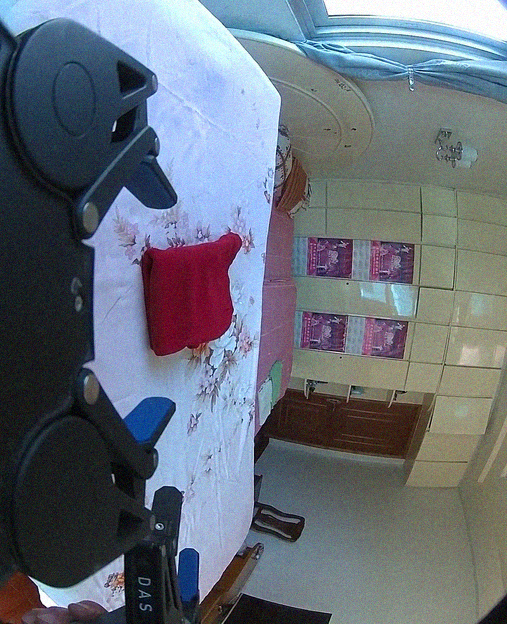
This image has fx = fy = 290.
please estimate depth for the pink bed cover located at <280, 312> Somewhere near 1.96 meters.
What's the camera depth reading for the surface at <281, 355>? Close to 2.10 meters.
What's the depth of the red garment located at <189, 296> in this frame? Looks like 0.46 meters.
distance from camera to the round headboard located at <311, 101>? Approximately 1.12 meters.
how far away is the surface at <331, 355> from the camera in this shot 2.78 meters, roughly.
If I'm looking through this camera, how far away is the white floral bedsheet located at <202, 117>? It's 0.48 meters away.
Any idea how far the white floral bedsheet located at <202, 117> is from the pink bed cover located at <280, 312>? Close to 1.57 meters.
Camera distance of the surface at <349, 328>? The surface at <349, 328> sits about 2.67 meters away.
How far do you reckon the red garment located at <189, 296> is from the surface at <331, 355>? Just about 2.57 meters.
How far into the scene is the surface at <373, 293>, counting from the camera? Close to 2.54 meters.
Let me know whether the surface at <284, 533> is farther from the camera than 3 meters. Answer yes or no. No
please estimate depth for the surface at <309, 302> Estimated at 2.79 meters.
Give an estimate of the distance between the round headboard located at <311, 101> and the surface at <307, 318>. Roughly 2.06 meters.
